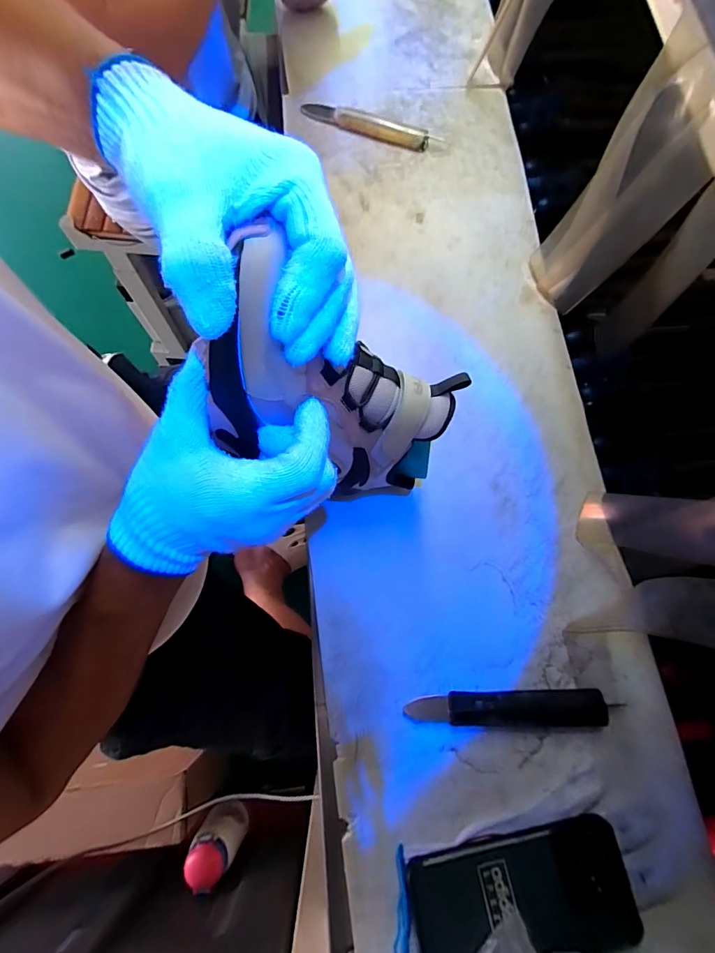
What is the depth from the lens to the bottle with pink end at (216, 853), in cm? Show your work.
Edges: (240, 801), (193, 894)
True span across the view ≈ 19.0 cm
Span in pixels = √((240 - 193)² + (894 - 801)²) = 104 px
Focal length ≈ 430 px
Depth = focal length × true span / span in pixels = 430 × 19.0 / 104 = 78.6 cm
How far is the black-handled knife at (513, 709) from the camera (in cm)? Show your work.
Edges: (404, 706), (623, 706)
True span across the view ≈ 18.9 cm
Span in pixels = 623 - 404 = 219 px
Depth = focal length × true span / span in pixels = 430 × 18.9 / 219 = 37.1 cm
